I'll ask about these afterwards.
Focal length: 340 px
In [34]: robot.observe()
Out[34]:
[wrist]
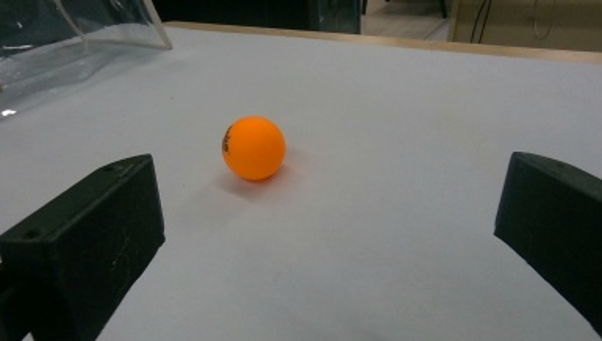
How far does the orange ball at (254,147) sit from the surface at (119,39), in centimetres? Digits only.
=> 46.8
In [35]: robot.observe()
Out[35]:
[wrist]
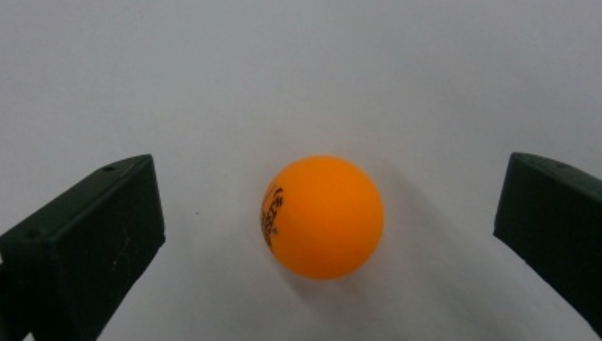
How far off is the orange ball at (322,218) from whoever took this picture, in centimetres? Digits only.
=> 10.0
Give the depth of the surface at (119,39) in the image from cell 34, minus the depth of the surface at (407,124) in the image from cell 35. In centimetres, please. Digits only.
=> 39.9
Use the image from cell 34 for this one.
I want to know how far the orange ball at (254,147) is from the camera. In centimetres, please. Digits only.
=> 20.3
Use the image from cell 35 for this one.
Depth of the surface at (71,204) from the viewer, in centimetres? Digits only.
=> 6.6
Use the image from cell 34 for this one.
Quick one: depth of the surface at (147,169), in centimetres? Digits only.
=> 8.4
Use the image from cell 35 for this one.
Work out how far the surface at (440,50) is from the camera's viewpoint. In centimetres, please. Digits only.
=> 14.9
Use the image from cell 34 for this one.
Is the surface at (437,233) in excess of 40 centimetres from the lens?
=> no
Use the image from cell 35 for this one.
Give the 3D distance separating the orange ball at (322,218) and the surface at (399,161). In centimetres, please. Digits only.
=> 5.3
